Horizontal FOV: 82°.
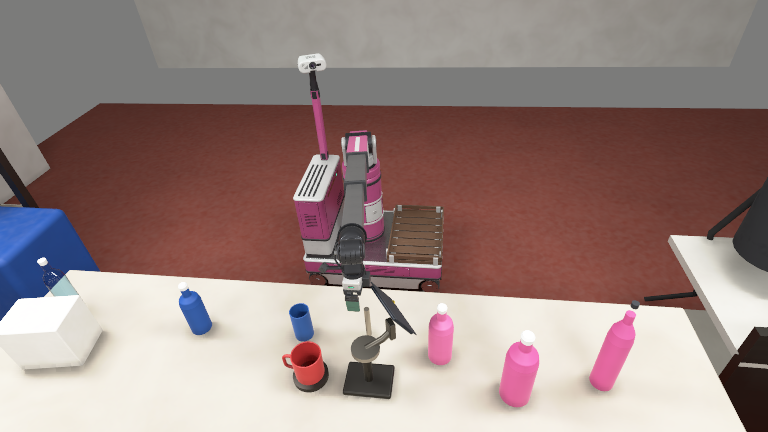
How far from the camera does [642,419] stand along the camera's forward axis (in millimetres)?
1348

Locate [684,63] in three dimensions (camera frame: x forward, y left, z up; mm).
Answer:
(5547, -3733, 1895)

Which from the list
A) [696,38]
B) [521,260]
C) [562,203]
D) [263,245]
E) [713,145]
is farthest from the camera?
[696,38]

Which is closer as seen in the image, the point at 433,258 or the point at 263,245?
the point at 433,258

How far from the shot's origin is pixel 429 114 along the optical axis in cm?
484.8

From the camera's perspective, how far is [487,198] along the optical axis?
3.586 m

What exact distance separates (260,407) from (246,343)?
0.271 meters

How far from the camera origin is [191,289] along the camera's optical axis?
186.7cm

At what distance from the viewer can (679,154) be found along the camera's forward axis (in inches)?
156.21

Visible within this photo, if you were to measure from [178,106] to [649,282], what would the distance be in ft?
16.894

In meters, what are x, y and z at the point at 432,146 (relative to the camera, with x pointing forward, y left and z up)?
(4.293, -0.466, 0.668)

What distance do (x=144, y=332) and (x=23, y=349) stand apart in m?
0.364

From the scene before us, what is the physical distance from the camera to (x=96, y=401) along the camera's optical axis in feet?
4.862

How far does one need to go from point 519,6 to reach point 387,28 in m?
1.633

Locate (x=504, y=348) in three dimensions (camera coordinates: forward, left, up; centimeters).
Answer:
(156.8, -42.3, -46.5)

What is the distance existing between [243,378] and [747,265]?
2.172 m

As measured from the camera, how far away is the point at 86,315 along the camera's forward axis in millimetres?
1627

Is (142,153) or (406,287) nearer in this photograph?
(406,287)

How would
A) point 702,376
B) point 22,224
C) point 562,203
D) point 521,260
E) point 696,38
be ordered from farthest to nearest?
point 696,38 > point 562,203 > point 521,260 > point 22,224 > point 702,376

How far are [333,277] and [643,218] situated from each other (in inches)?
91.14

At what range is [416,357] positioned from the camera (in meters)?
1.556

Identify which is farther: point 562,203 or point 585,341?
point 562,203

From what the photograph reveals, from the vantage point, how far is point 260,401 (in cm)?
145.4
